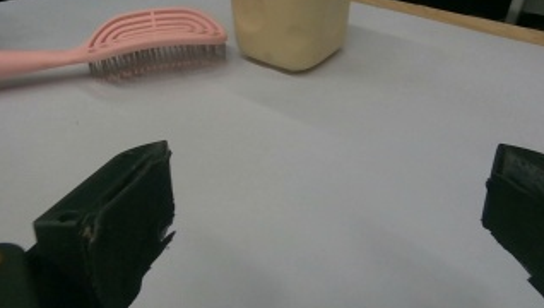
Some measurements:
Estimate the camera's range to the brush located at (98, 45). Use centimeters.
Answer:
Estimated at 31.0 centimeters.
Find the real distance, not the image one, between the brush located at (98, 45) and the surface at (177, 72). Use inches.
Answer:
Estimated: 2.6 inches.
